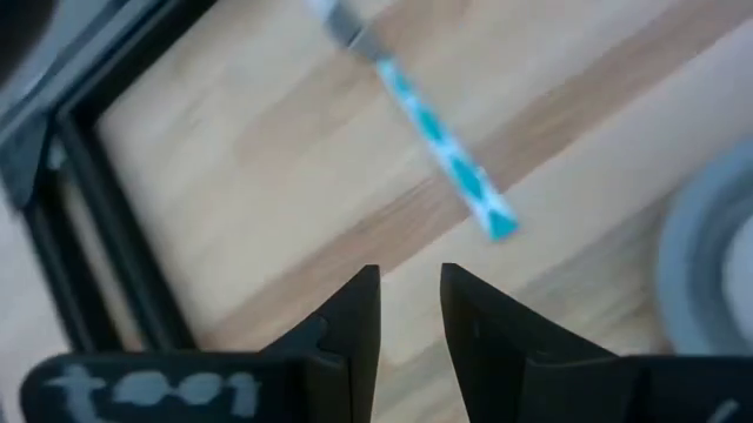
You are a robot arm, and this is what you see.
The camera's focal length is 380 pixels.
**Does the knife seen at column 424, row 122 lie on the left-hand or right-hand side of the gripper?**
Right

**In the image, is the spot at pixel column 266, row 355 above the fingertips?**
No

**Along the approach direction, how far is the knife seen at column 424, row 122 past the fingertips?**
About 11.9 cm

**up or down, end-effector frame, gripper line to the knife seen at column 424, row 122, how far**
3.1 cm up

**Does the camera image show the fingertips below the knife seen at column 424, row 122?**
Yes

